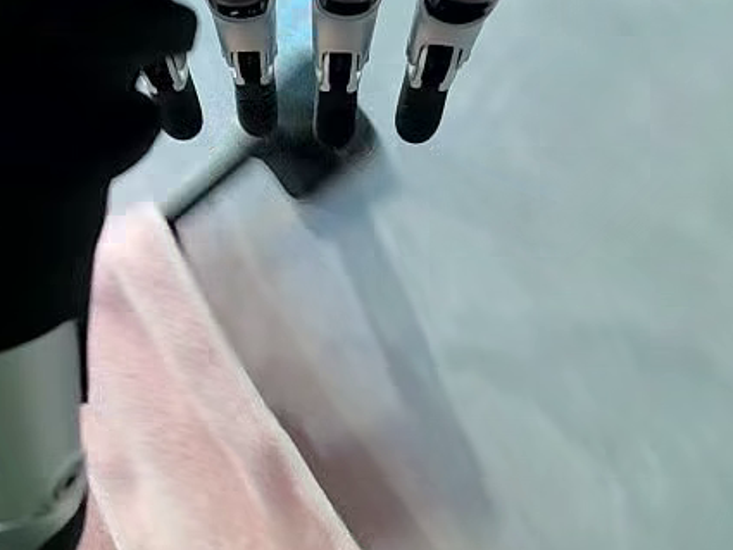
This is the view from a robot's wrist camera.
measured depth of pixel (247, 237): 0.360 meters
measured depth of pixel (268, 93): 0.198 meters
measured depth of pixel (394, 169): 0.337 meters
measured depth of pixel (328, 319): 0.363 meters
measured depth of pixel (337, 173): 0.346 meters
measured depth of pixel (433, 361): 0.354 meters
